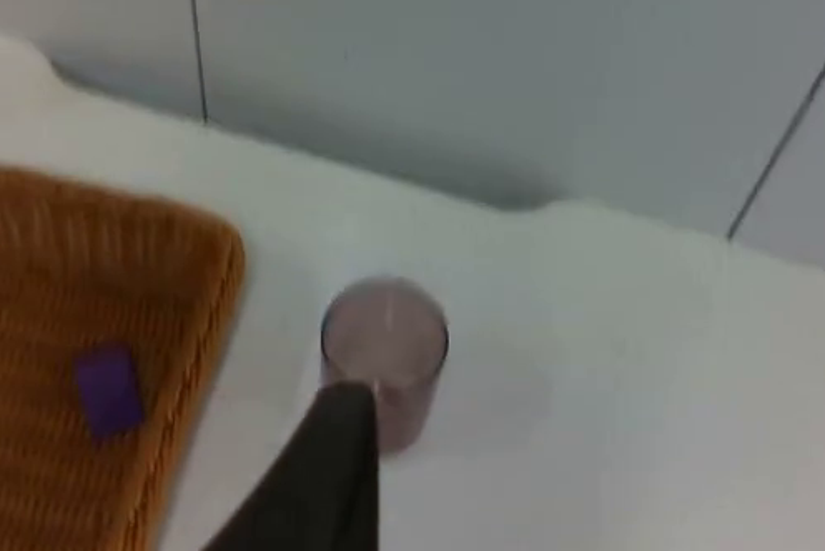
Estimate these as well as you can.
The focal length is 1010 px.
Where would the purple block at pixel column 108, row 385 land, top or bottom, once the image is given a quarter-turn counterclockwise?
Bottom.
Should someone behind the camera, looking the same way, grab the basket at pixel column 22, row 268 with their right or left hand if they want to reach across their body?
Right.
